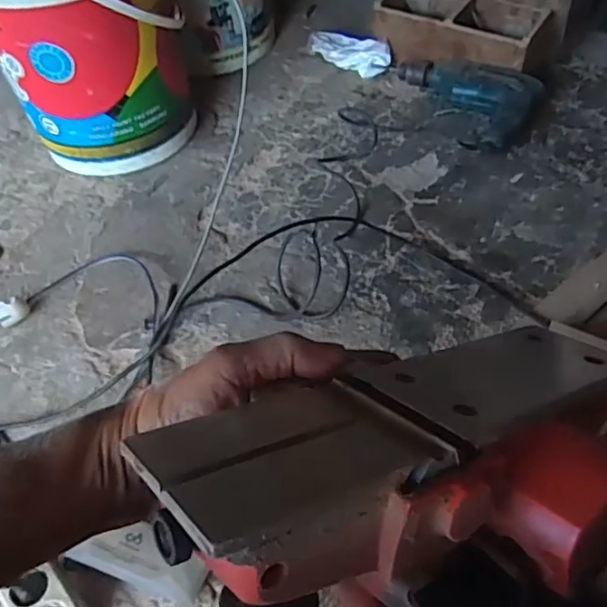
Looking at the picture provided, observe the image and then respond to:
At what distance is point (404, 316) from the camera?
81.5cm

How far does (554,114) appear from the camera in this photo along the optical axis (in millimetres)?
1050

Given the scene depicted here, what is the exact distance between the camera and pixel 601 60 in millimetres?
1133

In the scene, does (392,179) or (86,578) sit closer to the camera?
(86,578)

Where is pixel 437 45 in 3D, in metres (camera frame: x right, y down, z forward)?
(0.240, -0.454, 1.110)

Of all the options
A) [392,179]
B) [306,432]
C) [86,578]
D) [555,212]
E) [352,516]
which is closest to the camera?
[352,516]

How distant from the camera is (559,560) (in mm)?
241

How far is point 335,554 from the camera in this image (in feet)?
0.712

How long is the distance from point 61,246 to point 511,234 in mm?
687

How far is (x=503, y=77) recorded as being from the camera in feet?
3.358

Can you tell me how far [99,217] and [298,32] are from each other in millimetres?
607

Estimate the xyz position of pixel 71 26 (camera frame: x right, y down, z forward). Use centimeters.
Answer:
(-31.4, -37.6, 89.6)

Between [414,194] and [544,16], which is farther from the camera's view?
[544,16]

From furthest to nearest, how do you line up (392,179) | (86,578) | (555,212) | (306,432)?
1. (392,179)
2. (555,212)
3. (86,578)
4. (306,432)

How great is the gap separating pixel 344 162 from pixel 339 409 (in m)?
0.824

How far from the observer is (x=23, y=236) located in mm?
1018

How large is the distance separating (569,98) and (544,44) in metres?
0.110

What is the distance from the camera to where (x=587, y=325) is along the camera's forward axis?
0.766m

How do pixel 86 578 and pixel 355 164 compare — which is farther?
pixel 355 164

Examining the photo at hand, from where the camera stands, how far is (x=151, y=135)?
105.4 cm

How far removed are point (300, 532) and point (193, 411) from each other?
0.310ft

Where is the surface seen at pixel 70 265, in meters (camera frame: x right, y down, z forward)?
(-0.351, -0.055, 0.960)

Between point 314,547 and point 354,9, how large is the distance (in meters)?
1.410
